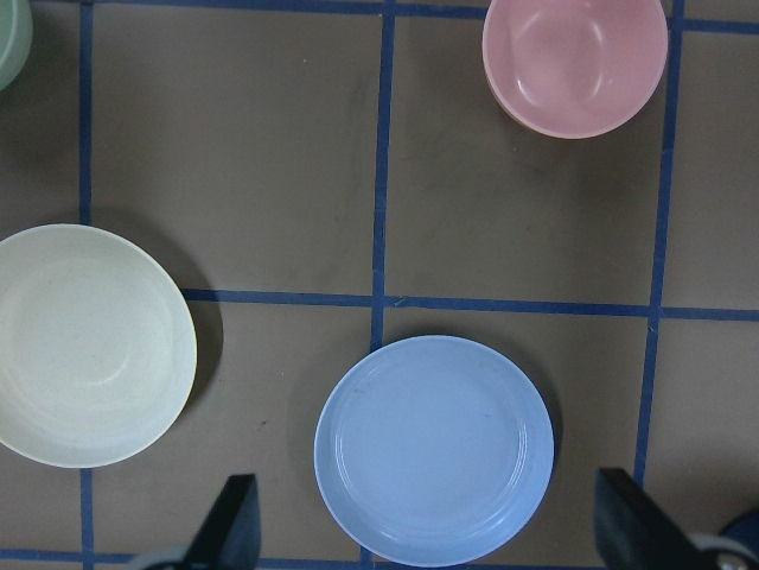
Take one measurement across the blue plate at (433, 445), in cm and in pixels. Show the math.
Real size: about 20.2 cm
Edge pixels: (314, 451), (553, 451)
Size in pixels = 553 - 314 = 239 px
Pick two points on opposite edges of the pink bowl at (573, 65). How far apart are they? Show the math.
Real size: about 12.9 cm
Edge pixels: (485, 69), (662, 69)
Size in pixels = 662 - 485 = 177 px
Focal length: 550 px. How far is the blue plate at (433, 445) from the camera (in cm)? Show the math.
Depth = focal length * real size / size in pixels = 550 * 20.2 / 239 = 46.5 cm
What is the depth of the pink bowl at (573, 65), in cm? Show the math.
Depth = focal length * real size / size in pixels = 550 * 12.9 / 177 = 40.1 cm
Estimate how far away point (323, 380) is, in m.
0.475
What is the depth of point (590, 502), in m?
0.489
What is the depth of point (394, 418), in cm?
47.6
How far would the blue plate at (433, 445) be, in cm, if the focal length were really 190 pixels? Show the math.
Depth = focal length * real size / size in pixels = 190 * 20.2 / 239 = 16.1 cm
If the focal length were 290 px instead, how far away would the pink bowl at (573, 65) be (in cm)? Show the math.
Depth = focal length * real size / size in pixels = 290 * 12.9 / 177 = 21.1 cm
